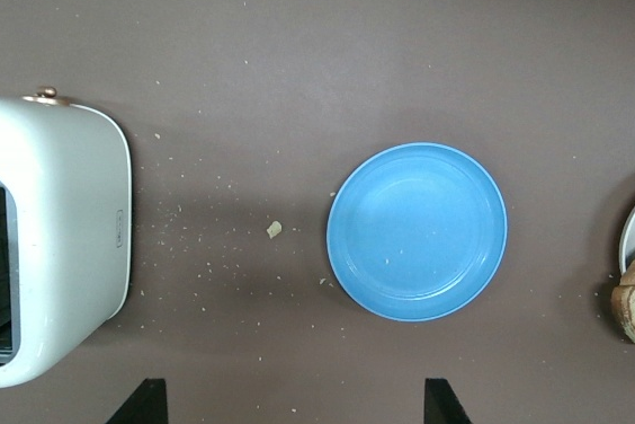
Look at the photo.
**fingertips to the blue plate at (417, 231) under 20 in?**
Yep.

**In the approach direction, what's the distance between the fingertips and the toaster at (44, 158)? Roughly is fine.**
Roughly 15 cm.

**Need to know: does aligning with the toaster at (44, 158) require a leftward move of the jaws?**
Yep.

